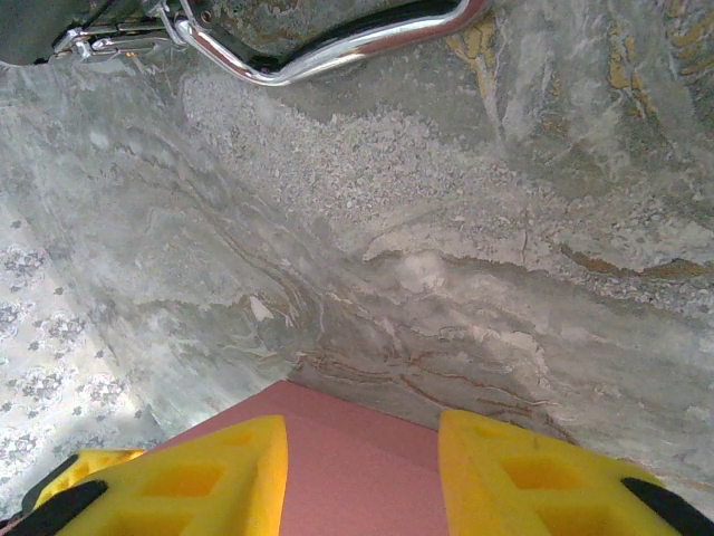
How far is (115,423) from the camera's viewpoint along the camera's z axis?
0.687 metres

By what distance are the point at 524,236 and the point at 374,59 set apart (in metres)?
0.072

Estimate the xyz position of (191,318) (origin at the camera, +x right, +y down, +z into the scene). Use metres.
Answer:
(-0.137, 0.041, 0.356)

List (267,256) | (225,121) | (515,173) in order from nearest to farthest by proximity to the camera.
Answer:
(515,173) → (225,121) → (267,256)

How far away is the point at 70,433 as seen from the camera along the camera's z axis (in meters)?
0.648

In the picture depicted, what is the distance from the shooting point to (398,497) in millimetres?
157

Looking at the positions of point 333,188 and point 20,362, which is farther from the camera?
point 20,362

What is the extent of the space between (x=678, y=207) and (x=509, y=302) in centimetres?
5.6

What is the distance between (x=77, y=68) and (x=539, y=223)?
0.305 metres

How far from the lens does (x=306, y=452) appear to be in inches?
7.53

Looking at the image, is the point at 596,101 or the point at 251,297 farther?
the point at 251,297

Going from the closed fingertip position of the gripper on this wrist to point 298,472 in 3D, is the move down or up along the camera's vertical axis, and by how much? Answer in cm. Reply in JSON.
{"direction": "down", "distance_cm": 4.8}

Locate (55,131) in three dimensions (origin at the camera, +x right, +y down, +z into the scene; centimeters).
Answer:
(-25.9, -11.7, 36.8)

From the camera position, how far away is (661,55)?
0.090 metres

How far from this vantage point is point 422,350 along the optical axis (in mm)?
185

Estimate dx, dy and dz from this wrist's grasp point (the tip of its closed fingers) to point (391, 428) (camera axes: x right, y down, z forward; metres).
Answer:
(0.015, 0.042, 0.117)

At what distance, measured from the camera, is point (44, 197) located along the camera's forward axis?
0.500 meters

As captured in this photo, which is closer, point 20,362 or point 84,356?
point 20,362

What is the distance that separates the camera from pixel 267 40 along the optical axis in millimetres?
161

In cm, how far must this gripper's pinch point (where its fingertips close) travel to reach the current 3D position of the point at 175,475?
3.8

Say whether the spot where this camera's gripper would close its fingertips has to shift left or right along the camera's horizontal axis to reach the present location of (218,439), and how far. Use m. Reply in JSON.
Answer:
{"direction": "left", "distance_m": 0.027}

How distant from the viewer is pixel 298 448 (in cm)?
19.6

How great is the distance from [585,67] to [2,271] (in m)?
0.788

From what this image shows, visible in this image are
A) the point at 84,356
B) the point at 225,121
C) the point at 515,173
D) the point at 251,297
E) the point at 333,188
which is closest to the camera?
the point at 515,173

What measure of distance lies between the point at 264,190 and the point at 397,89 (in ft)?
0.304

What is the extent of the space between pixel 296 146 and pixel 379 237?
2.01 inches

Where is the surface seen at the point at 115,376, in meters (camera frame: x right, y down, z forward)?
(-0.393, 0.175, 0.699)
